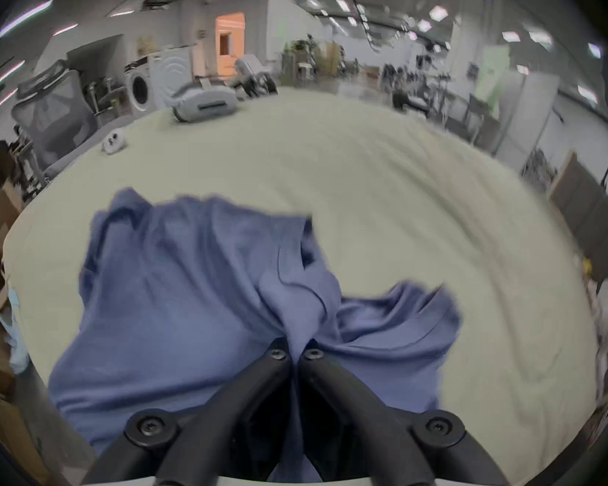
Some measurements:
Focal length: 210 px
The z-distance from the camera to point (335, 90) is 376.2 centimeters.
Point (236, 164) is at a depth of 29.1 centimeters.
Going straight from point (294, 139) to point (236, 164) covers 13.9 centimeters.
Between point (335, 90) and point (176, 297), the distance is 502.5 centimeters.
From where the picture was taken, point (213, 172) is about 27.3 centimeters away.
Point (120, 178) appears at a camera distance of 26.2 centimeters.
